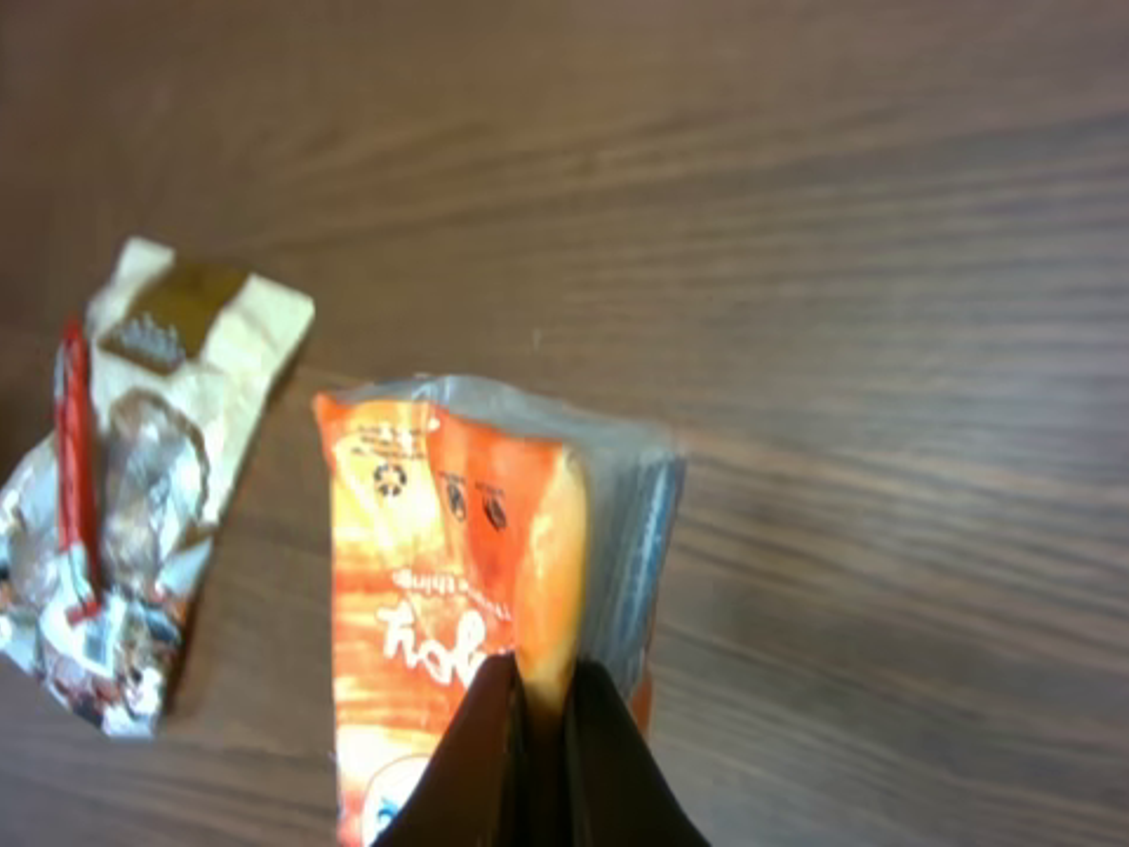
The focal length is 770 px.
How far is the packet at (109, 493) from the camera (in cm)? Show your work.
Physical span ≈ 21.9 cm
Edges: (36, 677), (202, 264)
Span in pixels = sqrt((202 - 36)^2 + (677 - 264)^2) = 445 px
Distance = focal length * physical span / span in pixels = 770 * 21.9 / 445 = 37.9 cm
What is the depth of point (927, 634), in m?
0.231
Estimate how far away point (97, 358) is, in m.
0.381
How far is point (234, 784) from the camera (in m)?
0.337
